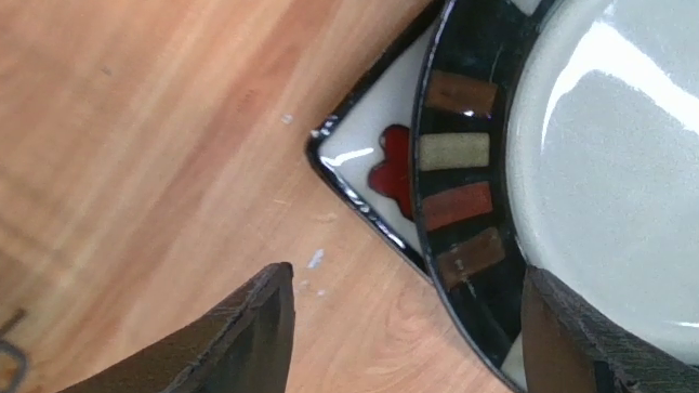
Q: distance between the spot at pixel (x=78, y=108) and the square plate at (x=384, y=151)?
11 cm
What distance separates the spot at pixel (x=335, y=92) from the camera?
26 cm
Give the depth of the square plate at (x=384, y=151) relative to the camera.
24 cm
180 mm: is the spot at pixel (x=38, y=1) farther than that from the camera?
yes
